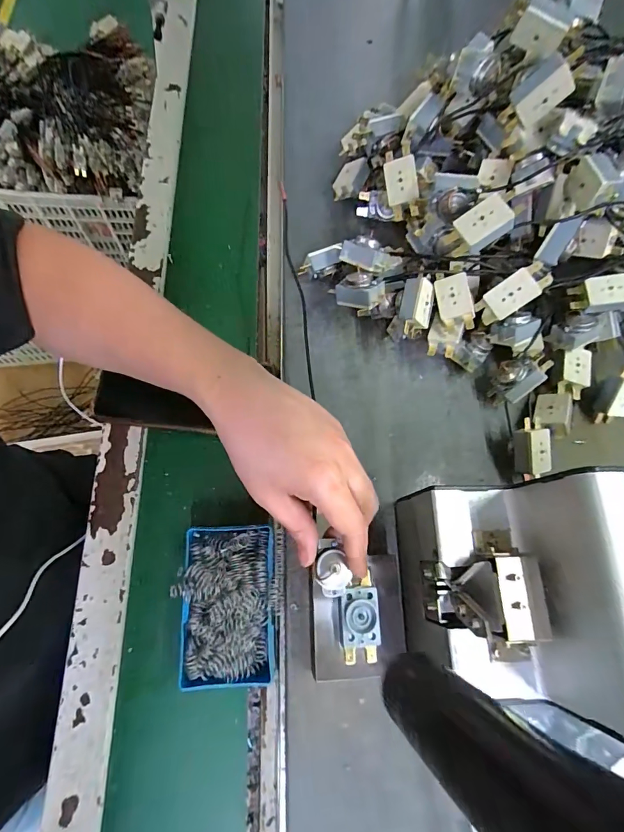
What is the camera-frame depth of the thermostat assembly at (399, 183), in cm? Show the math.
Edges: (393, 159), (401, 220)
Physical size across the line of sight ≈ 5.8 cm
Size in pixels = √((401 - 393)² + (220 - 159)²) = 62 px
Focal length ≈ 390 px
Depth = focal length · physical size / size in pixels = 390 · 5.8 / 62 = 36.5 cm
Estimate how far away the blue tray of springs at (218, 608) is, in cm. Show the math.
Edges: (222, 527), (230, 686)
Physical size across the line of sight ≈ 12.4 cm
Size in pixels = √((230 - 222)² + (686 - 527)²) = 159 px
Depth = focal length · physical size / size in pixels = 390 · 12.4 / 159 = 30.4 cm
